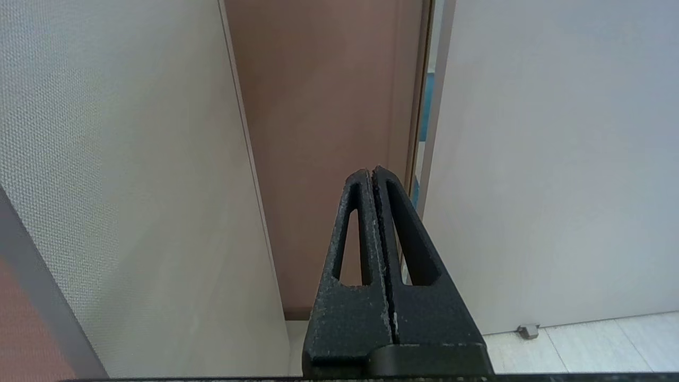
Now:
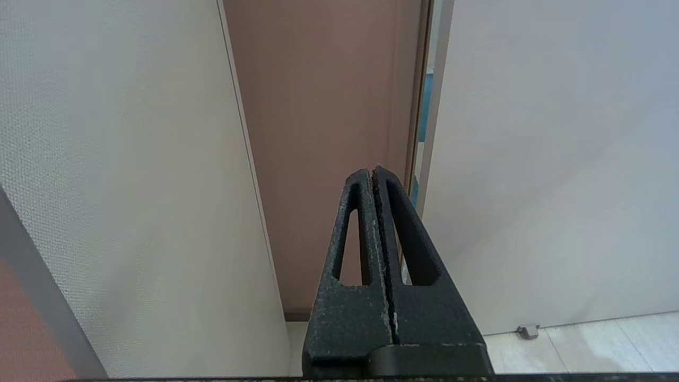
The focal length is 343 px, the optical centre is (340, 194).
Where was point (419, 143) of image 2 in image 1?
[420, 143]
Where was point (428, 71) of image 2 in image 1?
[429, 70]
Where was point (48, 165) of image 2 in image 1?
[48, 163]
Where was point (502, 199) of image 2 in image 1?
[502, 199]
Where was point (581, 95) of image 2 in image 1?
[582, 95]
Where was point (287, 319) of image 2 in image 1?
[287, 318]
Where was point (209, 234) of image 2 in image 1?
[209, 234]
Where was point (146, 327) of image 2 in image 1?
[146, 327]
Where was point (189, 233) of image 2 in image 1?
[189, 233]
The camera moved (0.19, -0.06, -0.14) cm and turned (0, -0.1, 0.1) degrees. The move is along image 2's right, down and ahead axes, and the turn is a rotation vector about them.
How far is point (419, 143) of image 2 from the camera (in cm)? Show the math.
Same point in image 1: (420, 143)
Lens distortion: small
Corrected for the turn = (420, 143) rotated by (0, 0.1, -0.1) degrees = (421, 143)
Shift in x = 421 - 419 = 2 px, too small to triangulate
Depth by eye ≈ 59.1 cm
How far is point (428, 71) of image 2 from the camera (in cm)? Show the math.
Same point in image 1: (429, 70)
Lens distortion: small
Corrected for the turn = (429, 70) rotated by (0, 0.1, -0.1) degrees = (429, 70)
Shift in x = 429 - 428 = 1 px, too small to triangulate
Depth by eye ≈ 52.0 cm
